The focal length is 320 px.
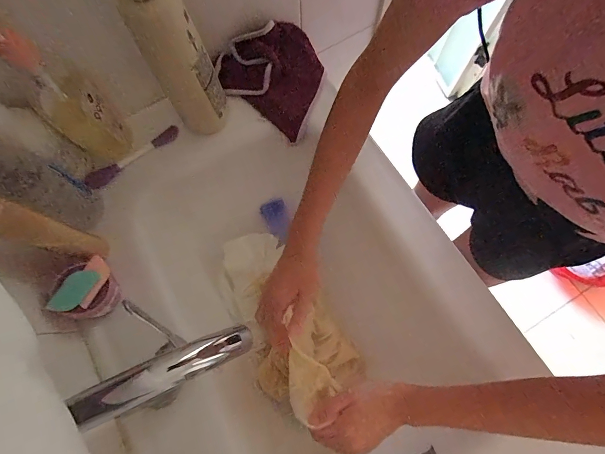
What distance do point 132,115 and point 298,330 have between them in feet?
1.438

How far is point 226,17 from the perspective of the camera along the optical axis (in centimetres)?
55.5

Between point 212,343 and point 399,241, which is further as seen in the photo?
point 399,241

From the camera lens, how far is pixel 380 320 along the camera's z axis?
1.850 ft

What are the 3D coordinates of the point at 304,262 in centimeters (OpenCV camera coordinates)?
(0.3, 5.0, 43.6)

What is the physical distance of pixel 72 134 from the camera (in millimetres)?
440

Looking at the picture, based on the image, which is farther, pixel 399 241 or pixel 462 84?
pixel 462 84

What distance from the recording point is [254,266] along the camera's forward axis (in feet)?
1.832

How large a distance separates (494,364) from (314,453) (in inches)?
11.67

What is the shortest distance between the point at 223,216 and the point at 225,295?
0.458ft

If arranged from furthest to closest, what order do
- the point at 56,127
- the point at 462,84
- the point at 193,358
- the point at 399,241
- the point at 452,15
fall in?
the point at 462,84 → the point at 399,241 → the point at 56,127 → the point at 452,15 → the point at 193,358

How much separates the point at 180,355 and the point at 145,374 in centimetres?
2.2

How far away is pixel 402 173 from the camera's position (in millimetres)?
1524

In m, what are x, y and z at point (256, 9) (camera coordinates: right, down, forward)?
(-0.082, -0.387, 0.565)

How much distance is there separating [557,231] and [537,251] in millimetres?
44

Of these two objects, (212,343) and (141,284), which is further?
(141,284)

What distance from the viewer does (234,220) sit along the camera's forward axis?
1.889ft

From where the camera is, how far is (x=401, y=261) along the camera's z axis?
592 millimetres

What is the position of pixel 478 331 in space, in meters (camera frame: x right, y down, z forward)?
(0.283, 0.168, 0.506)

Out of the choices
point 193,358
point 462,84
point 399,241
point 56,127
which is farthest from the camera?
point 462,84

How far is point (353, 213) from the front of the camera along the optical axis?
23.66 inches

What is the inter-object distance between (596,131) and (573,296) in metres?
1.289

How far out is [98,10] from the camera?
0.388m
